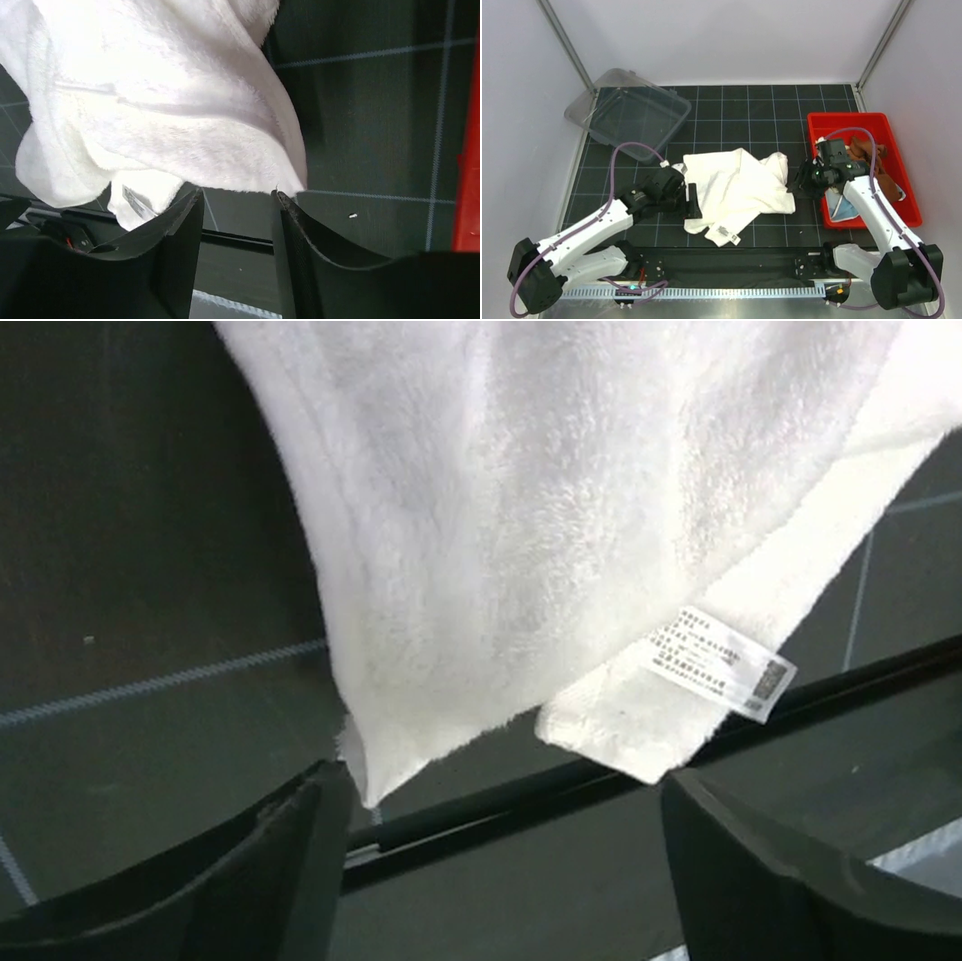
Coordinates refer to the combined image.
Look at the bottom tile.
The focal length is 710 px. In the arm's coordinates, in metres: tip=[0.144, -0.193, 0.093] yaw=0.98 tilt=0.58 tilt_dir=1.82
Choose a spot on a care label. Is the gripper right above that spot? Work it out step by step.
Care label: at (722, 660)
Spot straight below the gripper: (464, 730)
Gap right in the picture ≈ 0.111 m
Gap up in the picture ≈ -0.016 m, after correcting for the viewing angle (in raw pixels, the point is above the landing spot)
Picture right, in the arm's axes = (cos(yaw), sin(yaw)) = (cos(0.98), sin(0.98)) = (0.557, 0.830)
Picture up, in the arm's axes = (-sin(yaw), cos(yaw)) = (-0.830, 0.557)
Move = gap right × picture right + gap up × picture up = 0.111 × (0.557, 0.830) + (-0.016) × (-0.830, 0.557) = (0.075, 0.083) m
Goal = tip + move = (0.144, -0.193) + (0.075, 0.083) = (0.219, -0.110) m
Distance to move = √(0.075² + 0.083²) = 0.112 m
Lined up (within 0.02 m)? 0.112 ≥ 0.02, so no
